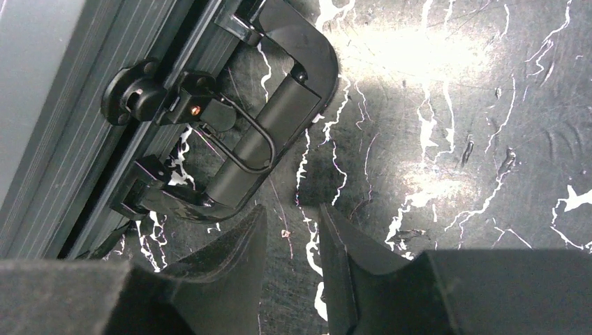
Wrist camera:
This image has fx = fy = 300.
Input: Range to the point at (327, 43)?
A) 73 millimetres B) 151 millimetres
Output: B) 151 millimetres
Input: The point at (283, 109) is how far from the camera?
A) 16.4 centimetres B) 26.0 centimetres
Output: A) 16.4 centimetres
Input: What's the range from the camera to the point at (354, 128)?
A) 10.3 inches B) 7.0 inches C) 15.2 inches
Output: B) 7.0 inches
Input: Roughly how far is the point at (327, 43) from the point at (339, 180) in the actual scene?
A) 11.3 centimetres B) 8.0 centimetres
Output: B) 8.0 centimetres
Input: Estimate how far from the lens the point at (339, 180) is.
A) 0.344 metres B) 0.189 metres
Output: B) 0.189 metres
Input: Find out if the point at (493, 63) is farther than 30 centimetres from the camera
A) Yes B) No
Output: B) No
